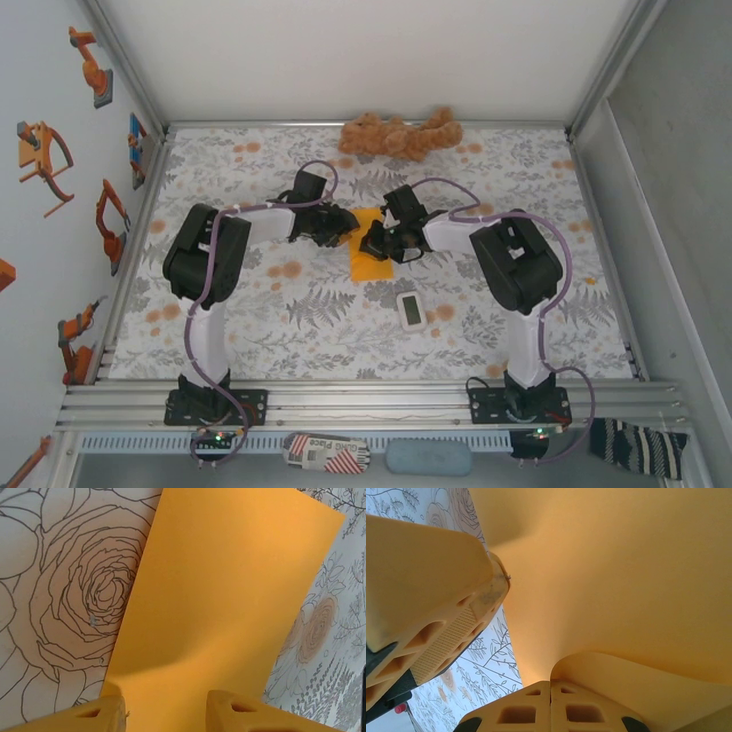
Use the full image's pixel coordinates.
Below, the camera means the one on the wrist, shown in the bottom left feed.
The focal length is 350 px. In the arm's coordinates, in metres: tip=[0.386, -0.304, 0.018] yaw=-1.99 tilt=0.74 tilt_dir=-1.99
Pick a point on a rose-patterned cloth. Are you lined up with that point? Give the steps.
Rose-patterned cloth: pixel (12, 545)
Going straight down, the gripper lands at: (144, 693)
Offset right in the image ≈ -0.028 m
Offset up in the image ≈ 0.052 m
Image right, in the arm's axes = (cos(yaw), sin(yaw)) = (cos(-1.99), sin(-1.99)) = (-0.407, -0.913)
Image up, in the arm's axes = (-sin(yaw), cos(yaw)) = (0.913, -0.407)
Move = offset right · image right + offset up · image up = -0.028 · (-0.407, -0.913) + 0.052 · (0.913, -0.407) = (0.059, 0.004) m
Goal = tip + move = (0.386, -0.304) + (0.059, 0.004) = (0.445, -0.300) m
Distance to move = √(0.059² + 0.004²) = 0.059 m
Lined up (within 0.02 m)? 0.059 ≥ 0.02, so no
